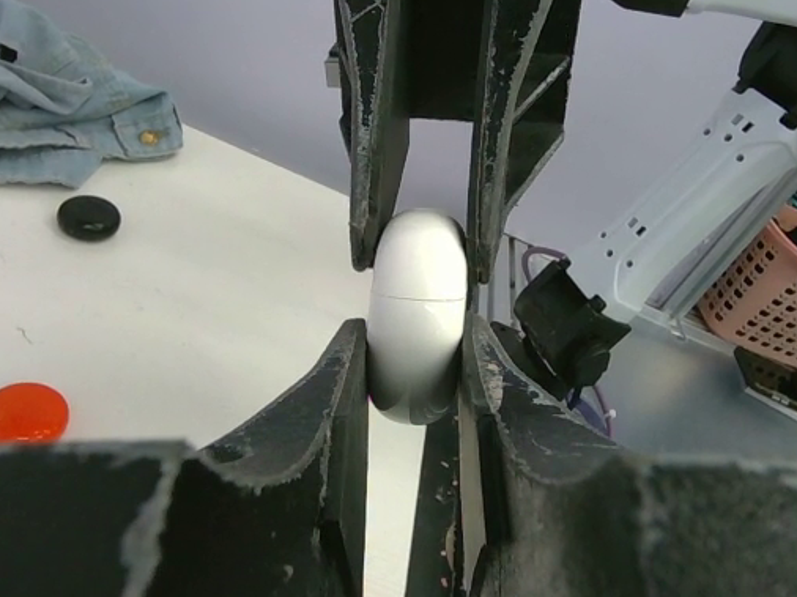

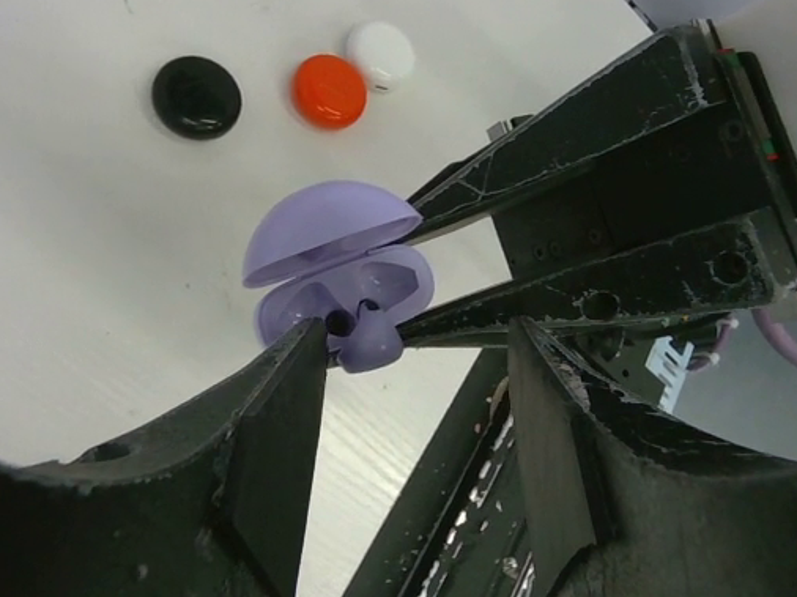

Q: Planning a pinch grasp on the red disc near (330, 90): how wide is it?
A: 4.8 cm
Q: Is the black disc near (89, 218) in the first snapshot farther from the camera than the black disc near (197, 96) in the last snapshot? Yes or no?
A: Yes
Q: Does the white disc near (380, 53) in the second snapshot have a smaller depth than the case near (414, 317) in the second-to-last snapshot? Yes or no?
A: No
